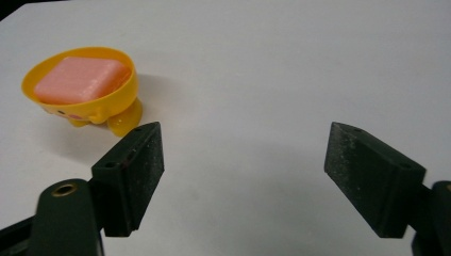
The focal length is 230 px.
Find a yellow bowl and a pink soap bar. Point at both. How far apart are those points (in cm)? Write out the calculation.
Yellow bowl: at (116, 109), depth ~ 19.4 cm
Pink soap bar: at (83, 78), depth ~ 20.1 cm
Difference in the image plane ~ 4.3 cm
Depth difference = 20.1 - 19.4 = 0.7 cm
Total distance = sqrt(difference in the image plane**2 + depth difference**2) = sqrt(4.3**2 + 0.7**2) = 4.4 cm
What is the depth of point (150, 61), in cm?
28.9
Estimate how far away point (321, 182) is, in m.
0.164
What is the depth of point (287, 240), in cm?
14.8
